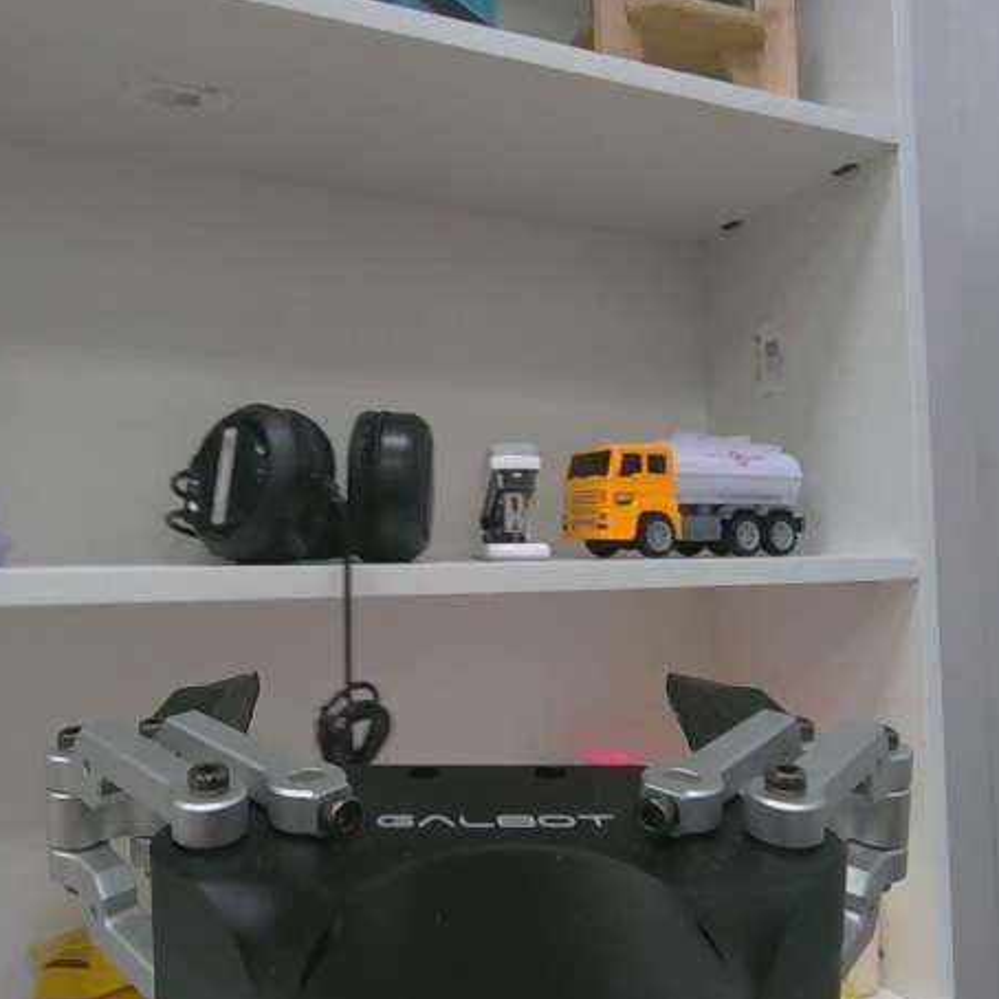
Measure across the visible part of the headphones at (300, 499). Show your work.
True span ≈ 8.8 cm
Opposite edges: (300, 414), (300, 560)
Span in the image = 560 - 414 = 146 px
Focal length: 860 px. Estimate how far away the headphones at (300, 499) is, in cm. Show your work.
Distance = focal length * true span / span in the image = 860 * 8.8 / 146 = 51.8 cm
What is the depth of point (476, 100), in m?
0.602
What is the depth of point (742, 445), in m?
0.700
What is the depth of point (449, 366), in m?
0.782
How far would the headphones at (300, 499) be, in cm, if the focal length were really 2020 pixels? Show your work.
Distance = focal length * true span / span in the image = 2020 * 8.8 / 146 = 121.8 cm
